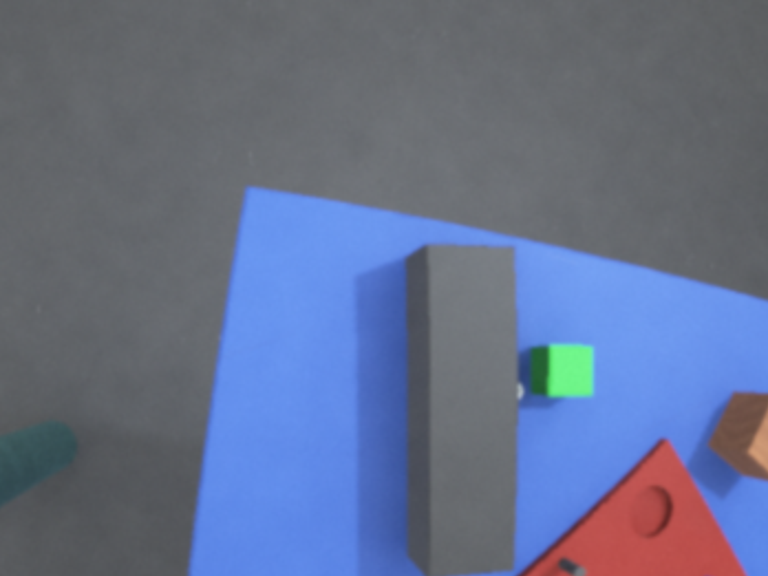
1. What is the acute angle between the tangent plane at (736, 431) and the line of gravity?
0°
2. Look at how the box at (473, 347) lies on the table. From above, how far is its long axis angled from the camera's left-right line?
89°
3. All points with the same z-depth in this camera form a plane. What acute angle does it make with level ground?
13°
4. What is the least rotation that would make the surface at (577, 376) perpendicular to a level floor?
90°
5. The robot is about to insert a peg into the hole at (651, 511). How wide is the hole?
3 cm
